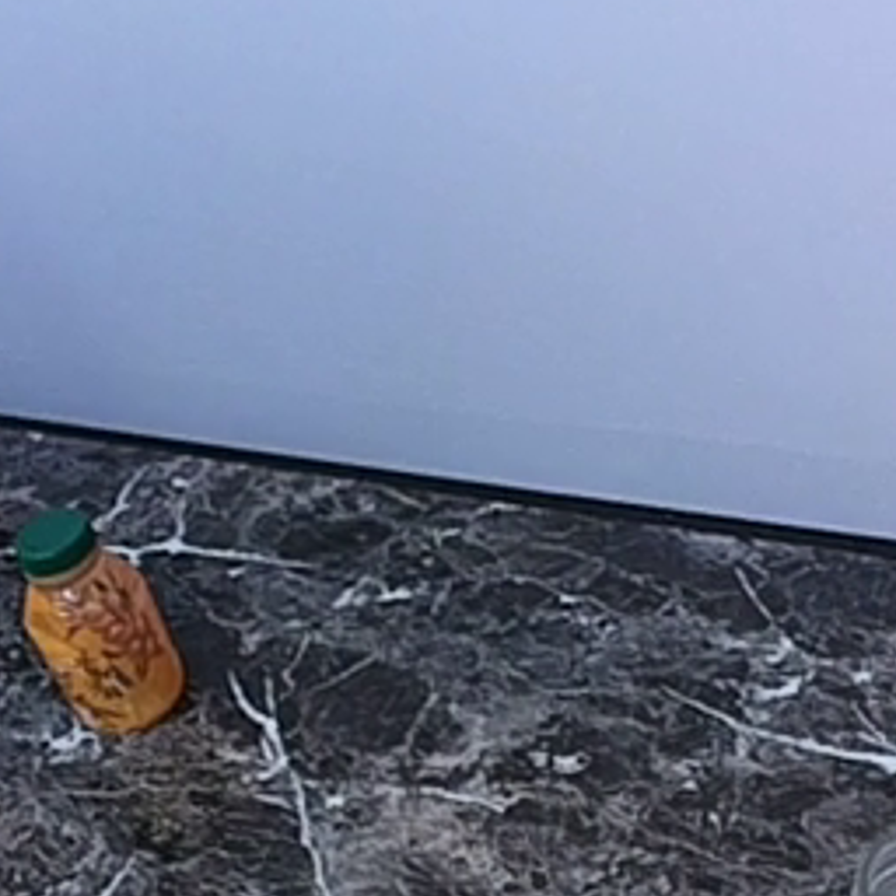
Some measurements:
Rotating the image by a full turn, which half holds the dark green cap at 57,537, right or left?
Left
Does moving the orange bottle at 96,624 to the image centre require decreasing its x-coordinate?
No
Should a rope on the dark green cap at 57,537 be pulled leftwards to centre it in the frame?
No
